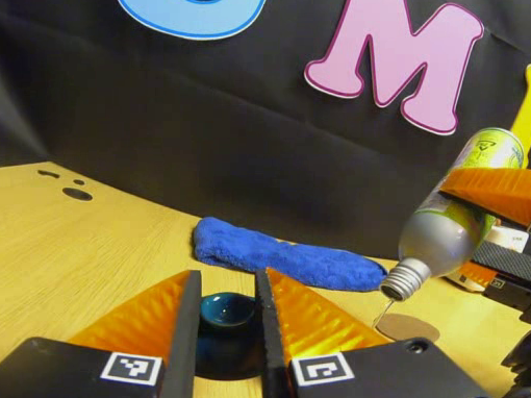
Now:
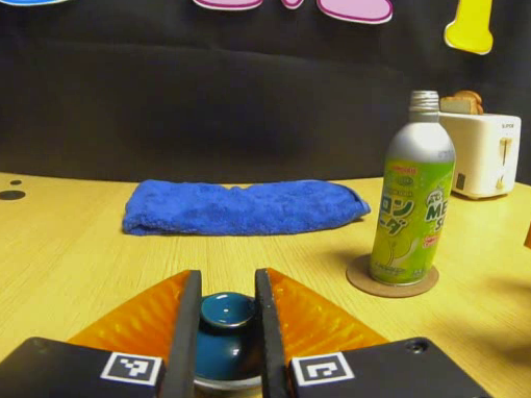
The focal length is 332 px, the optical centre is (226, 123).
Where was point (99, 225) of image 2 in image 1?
[169, 246]
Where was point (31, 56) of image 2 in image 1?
[143, 77]
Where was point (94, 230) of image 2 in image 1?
[166, 250]
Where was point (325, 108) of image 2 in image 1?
[375, 194]
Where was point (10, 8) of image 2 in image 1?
[139, 27]
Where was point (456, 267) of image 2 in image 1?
[448, 339]
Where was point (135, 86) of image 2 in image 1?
[229, 134]
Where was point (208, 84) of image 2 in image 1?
[291, 150]
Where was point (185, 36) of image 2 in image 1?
[286, 104]
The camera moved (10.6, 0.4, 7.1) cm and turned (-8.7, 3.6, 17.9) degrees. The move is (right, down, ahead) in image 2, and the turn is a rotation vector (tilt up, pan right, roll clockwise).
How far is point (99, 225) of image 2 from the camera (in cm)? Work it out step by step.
Same point in image 1: (169, 246)
Lens distortion: too large to triangulate
Depth by eye ≈ 37.9 cm
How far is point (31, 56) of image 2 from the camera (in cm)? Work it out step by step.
Same point in image 1: (143, 77)
Lens distortion: too large to triangulate
Depth by eye ≈ 47.6 cm
